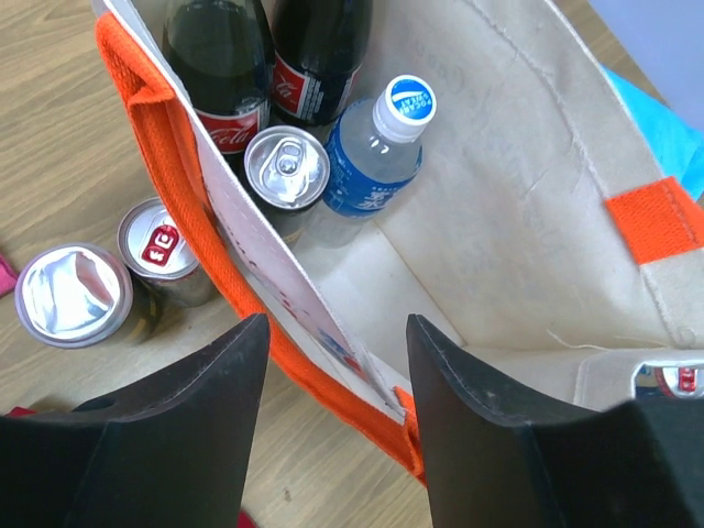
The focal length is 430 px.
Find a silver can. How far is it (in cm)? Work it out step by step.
Pixel: (287, 162)
Edges: (244, 159), (318, 199)
Apparent size = √((318 - 244)² + (199 - 159)²) = 84 px
Physical size ≈ 5.1 cm
Depth = focal length × physical size / apparent size = 430 × 5.1 / 84 = 26.1 cm
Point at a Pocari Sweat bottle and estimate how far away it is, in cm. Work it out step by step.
Pixel: (375, 151)
Edges: (326, 149), (416, 174)
Apparent size = √((416 - 326)² + (174 - 149)²) = 93 px
Physical size ≈ 6.1 cm
Depth = focal length × physical size / apparent size = 430 × 6.1 / 93 = 28.2 cm
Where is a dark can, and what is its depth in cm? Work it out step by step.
Pixel: (79, 299)
Edges: (88, 244), (88, 345)
Apparent size = 345 - 244 = 101 px
Physical size ≈ 5.4 cm
Depth = focal length × physical size / apparent size = 430 × 5.4 / 101 = 23.0 cm
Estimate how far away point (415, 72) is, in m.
0.283
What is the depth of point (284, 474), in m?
0.369
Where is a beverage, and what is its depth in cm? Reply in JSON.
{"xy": [321, 35], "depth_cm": 23.9}
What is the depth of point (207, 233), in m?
0.228
